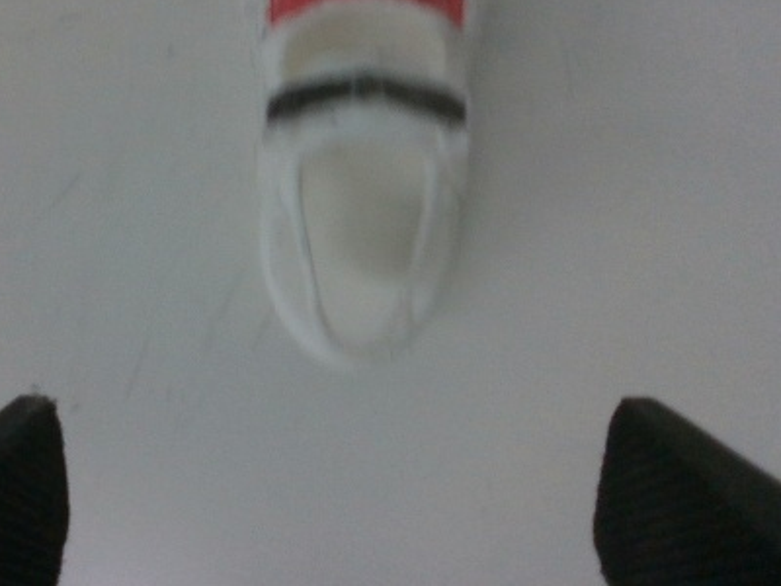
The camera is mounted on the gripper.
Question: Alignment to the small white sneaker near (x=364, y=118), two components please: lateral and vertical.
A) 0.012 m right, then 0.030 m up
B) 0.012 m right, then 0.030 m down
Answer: A

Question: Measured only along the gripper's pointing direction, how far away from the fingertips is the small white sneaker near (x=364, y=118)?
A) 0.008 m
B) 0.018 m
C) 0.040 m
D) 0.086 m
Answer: D

